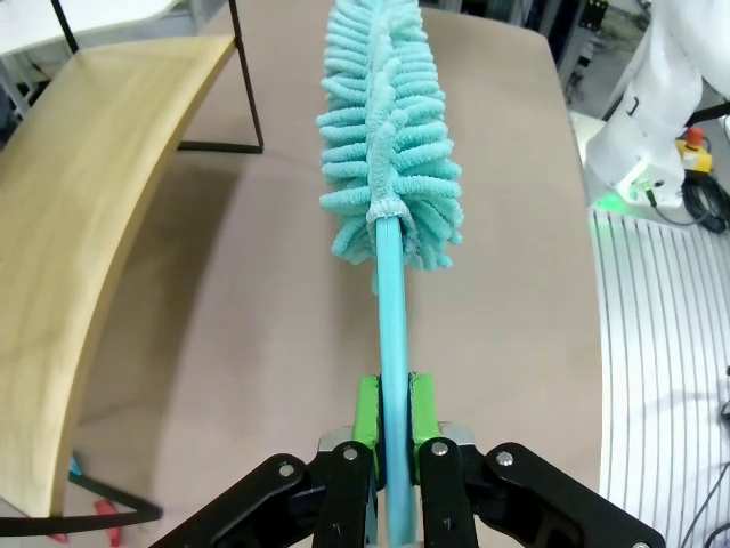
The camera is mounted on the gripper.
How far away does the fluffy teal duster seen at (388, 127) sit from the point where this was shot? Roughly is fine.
It's 16 centimetres away.
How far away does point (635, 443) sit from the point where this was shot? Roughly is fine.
Its depth is about 46 centimetres.
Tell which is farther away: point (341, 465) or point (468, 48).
Point (468, 48) is further away.
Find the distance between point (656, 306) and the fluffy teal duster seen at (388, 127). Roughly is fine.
Straight line: 60 centimetres.
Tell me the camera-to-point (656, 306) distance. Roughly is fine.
Looks like 55 centimetres.
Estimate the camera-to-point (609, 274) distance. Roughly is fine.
It's about 57 centimetres away.
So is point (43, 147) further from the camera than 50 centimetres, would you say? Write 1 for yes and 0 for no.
0
